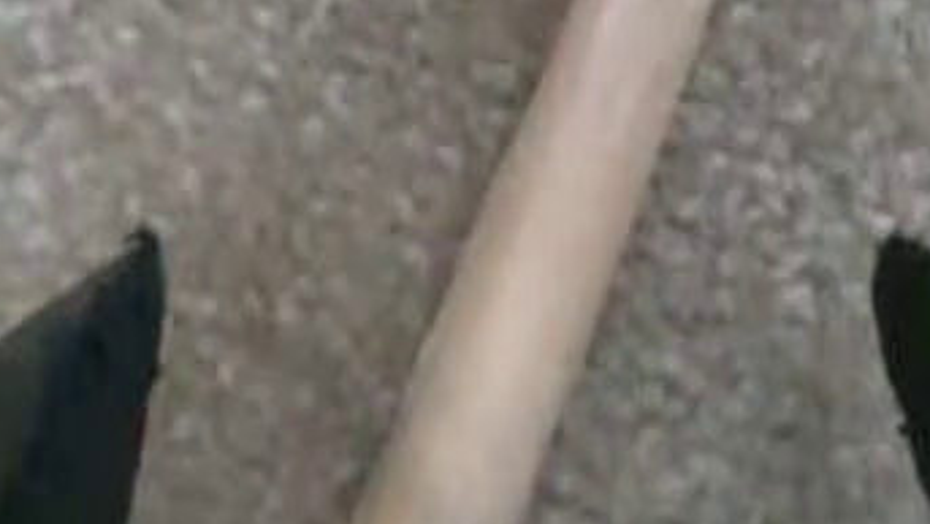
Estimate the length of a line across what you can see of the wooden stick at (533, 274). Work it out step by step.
Physical size ≈ 1.5 cm
Edges: (464, 248), (601, 300)
Apparent size = √((601 − 464)² + (300 − 248)²) = 147 px
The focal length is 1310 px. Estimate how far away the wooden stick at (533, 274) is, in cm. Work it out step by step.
Distance from the camera = focal length × physical size ÷ apparent size = 1310 × 1.5 ÷ 147 = 13.4 cm
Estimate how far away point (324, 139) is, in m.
0.151
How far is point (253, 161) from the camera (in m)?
0.152
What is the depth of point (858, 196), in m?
0.142
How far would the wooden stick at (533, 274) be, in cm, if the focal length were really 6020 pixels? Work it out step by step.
Distance from the camera = focal length × physical size ÷ apparent size = 6020 × 1.5 ÷ 147 = 61.4 cm
